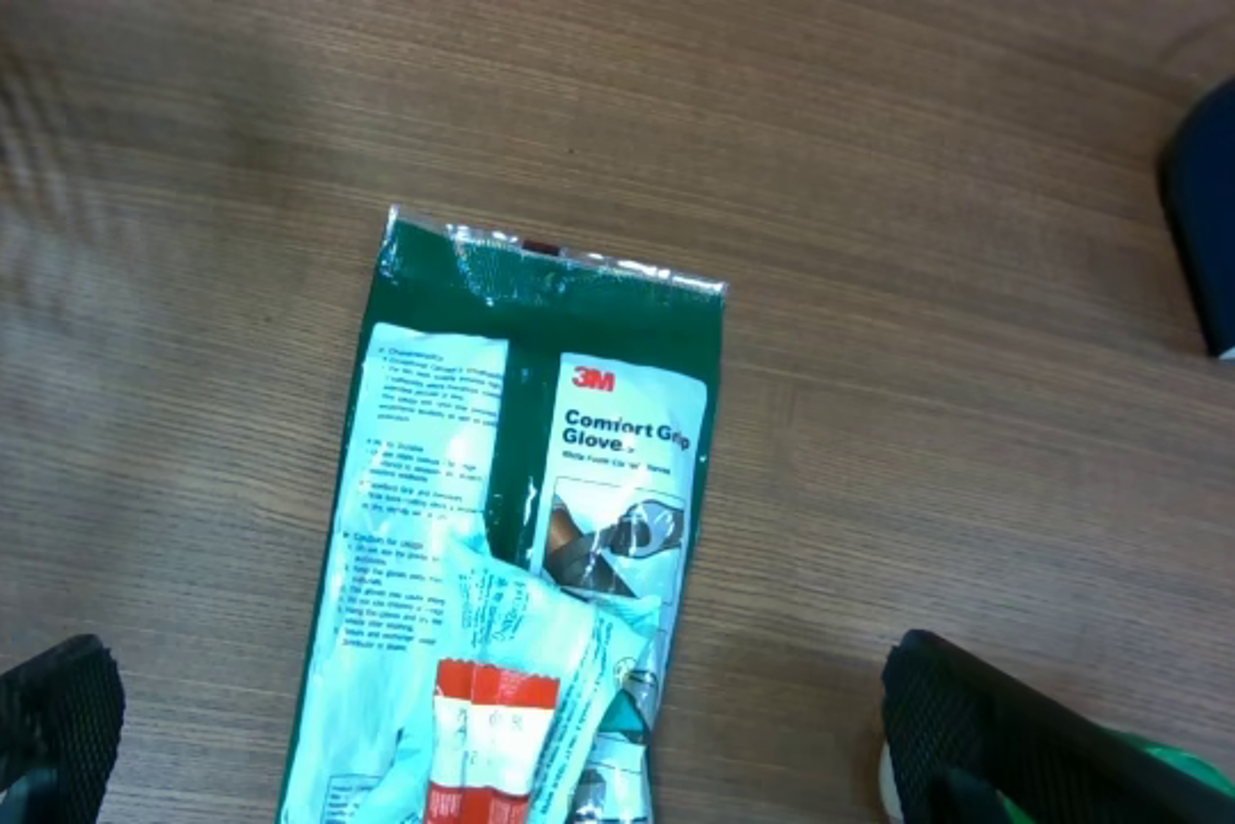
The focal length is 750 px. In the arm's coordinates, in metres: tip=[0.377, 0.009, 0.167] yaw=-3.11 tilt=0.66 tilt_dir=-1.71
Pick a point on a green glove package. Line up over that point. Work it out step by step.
Green glove package: pixel (522, 472)
Going straight down, the gripper lands at: (449, 607)
Gap right in the image ≈ 0.026 m
Gap up in the image ≈ 0.045 m
Image right, in the arm's axes = (cos(yaw), sin(yaw)) = (cos(-3.11), sin(-3.11)) = (-1.000, -0.032)
Image up, in the arm's axes = (-sin(yaw), cos(yaw)) = (0.032, -1.000)
Move = gap right × image right + gap up × image up = 0.026 × (-1.000, -0.032) + 0.045 × (0.032, -1.000) = (-0.025, -0.046) m
Goal = tip + move = (0.377, 0.009) + (-0.025, -0.046) = (0.352, -0.037) m
Length of the move = √((-0.025)² + (-0.046)²) = 0.052 m
Already lined up (within 0.02 m)? 0.052 ≥ 0.02, so no
